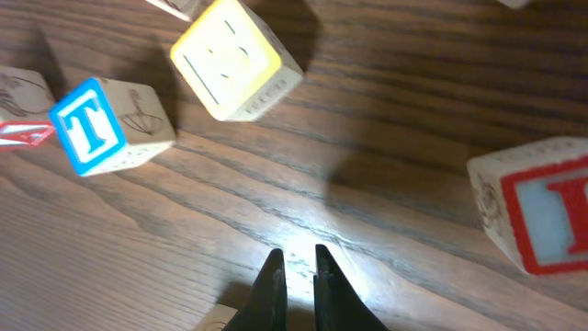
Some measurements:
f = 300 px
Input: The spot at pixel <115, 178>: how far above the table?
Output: About 0.0 centimeters
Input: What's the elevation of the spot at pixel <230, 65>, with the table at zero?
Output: About 3.1 centimeters
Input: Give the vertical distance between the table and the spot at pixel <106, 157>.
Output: About 3.0 centimeters
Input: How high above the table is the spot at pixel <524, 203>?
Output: About 3.0 centimeters
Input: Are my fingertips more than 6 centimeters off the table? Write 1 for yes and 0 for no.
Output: 0
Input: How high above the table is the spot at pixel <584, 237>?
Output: About 3.0 centimeters
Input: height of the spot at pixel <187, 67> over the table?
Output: About 3.0 centimeters
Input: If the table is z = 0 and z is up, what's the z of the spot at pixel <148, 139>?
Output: About 1.9 centimeters
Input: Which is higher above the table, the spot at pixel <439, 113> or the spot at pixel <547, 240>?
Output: The spot at pixel <547, 240>
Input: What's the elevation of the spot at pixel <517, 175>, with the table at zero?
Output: About 3.0 centimeters
